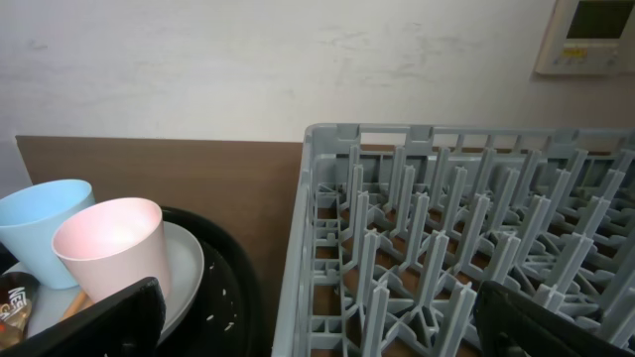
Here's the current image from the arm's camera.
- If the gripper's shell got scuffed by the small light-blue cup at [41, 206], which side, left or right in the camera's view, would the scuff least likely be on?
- Right
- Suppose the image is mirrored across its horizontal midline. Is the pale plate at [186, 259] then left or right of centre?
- Left
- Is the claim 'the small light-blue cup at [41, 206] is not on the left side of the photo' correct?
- No
